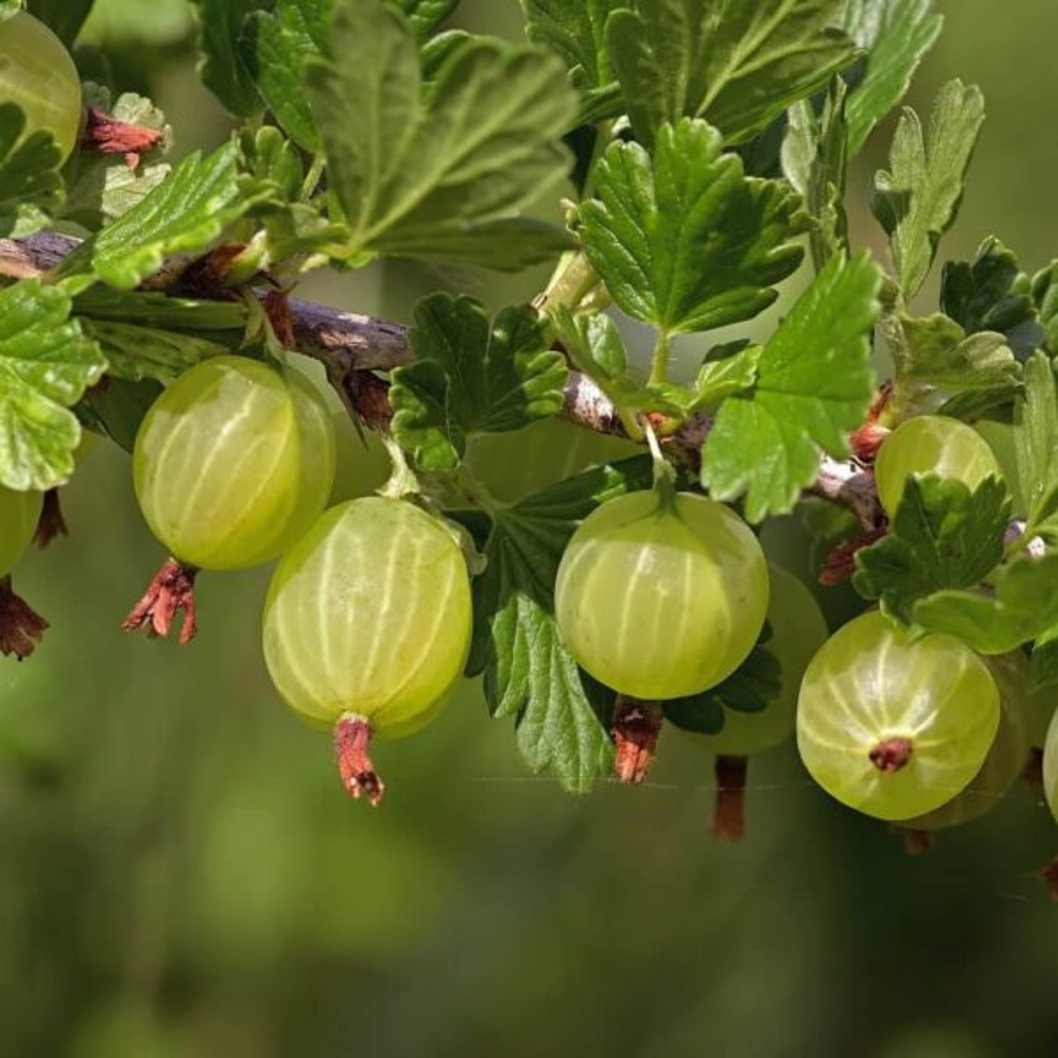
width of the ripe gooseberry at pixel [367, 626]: 1.8 centimetres.
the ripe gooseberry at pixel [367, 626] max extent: 2.6 centimetres.
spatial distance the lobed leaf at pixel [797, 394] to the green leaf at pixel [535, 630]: 3.9 centimetres.
